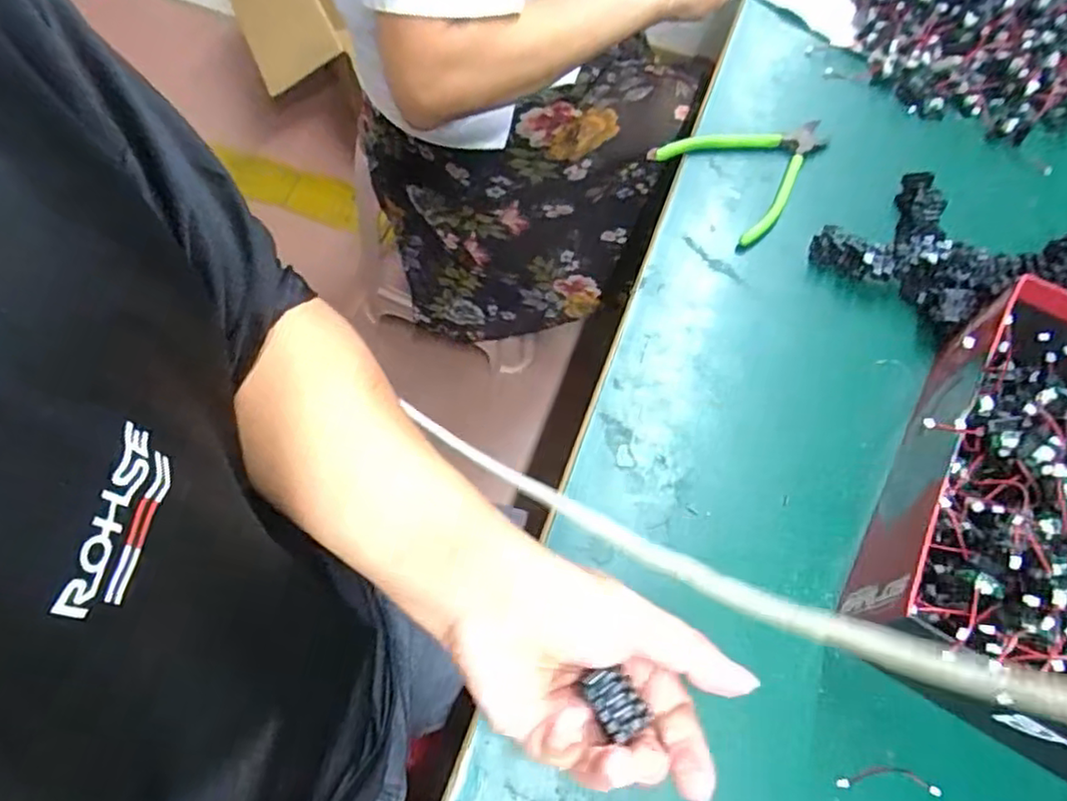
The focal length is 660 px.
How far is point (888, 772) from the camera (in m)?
0.355
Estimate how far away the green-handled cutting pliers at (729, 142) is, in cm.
53.8
